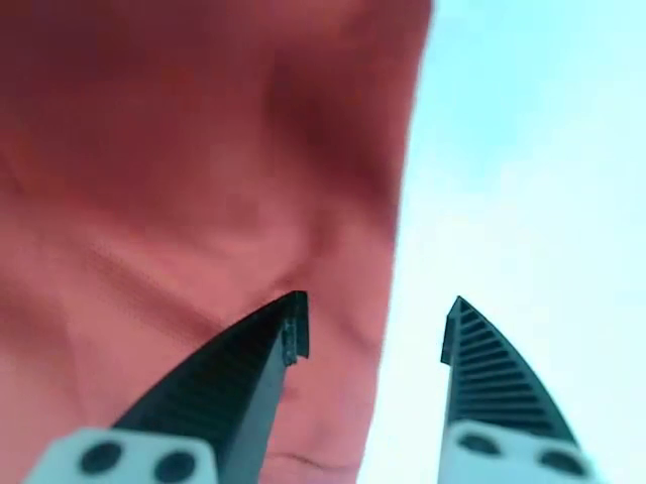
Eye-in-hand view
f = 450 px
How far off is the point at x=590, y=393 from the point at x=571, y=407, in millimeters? 12
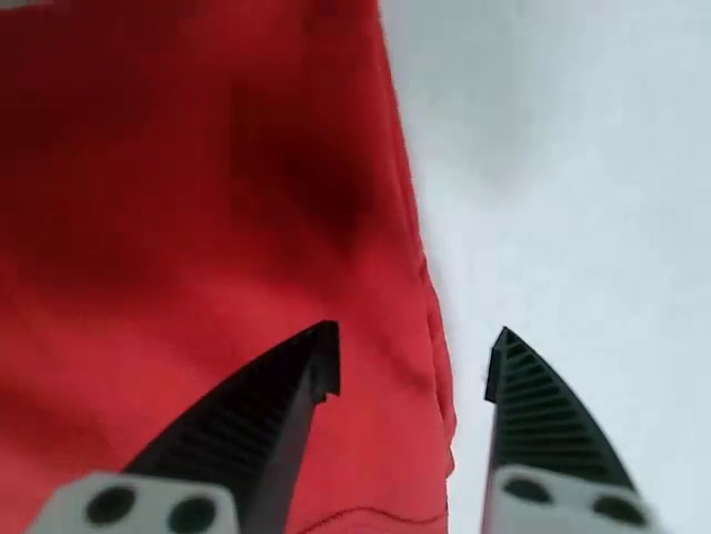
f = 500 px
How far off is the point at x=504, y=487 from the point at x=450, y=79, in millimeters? 111
